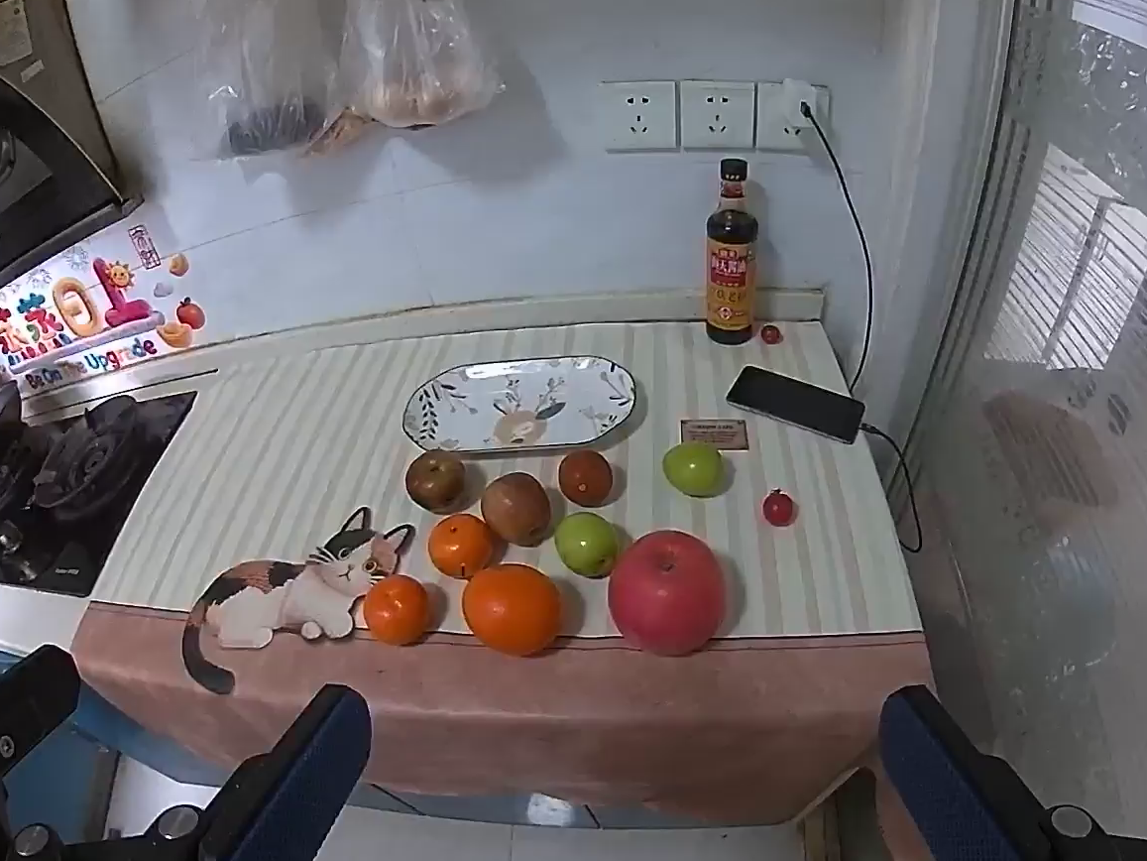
Pushing the big red apple to the oval patterned plate @ (559, 402) moves it, in depth from the camera, farther
Vertical direction in the photo, the big red apple to the soy sauce bottle: up.
Moving the oval patterned plate @ (559, 402) over to the charging phone requires a horizontal shift in the frame to the right.
Sliding the oval patterned plate @ (559, 402) over to the soy sauce bottle would move it in the image in this vertical direction: up.
